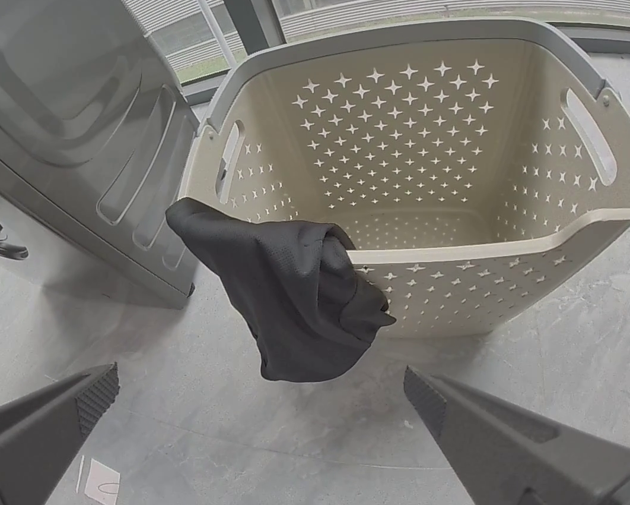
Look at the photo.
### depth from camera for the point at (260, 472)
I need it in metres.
0.433m.

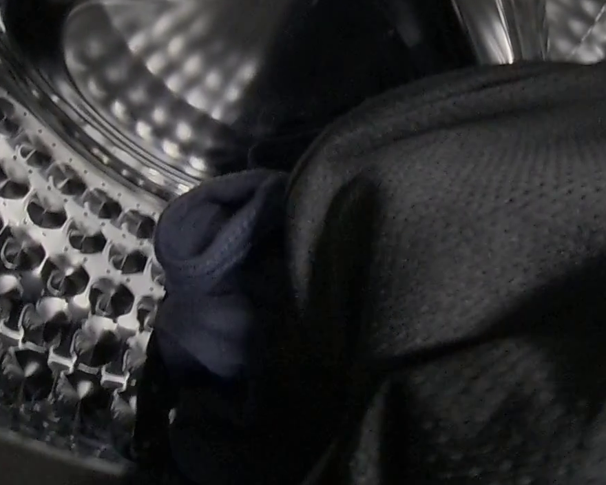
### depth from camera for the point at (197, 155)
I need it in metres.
0.262m.

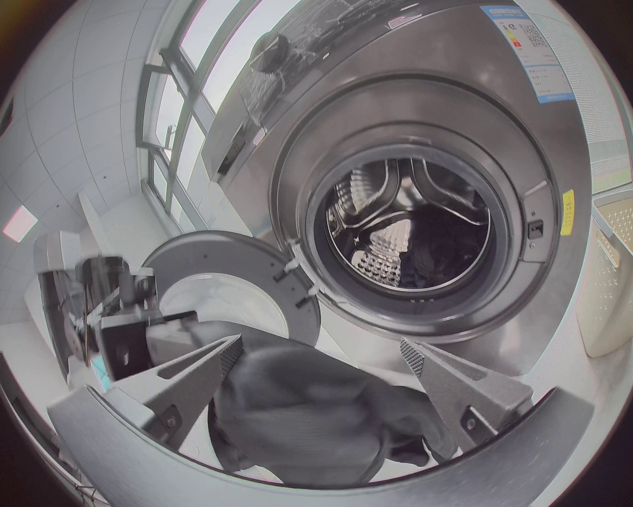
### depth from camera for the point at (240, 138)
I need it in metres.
0.234m.

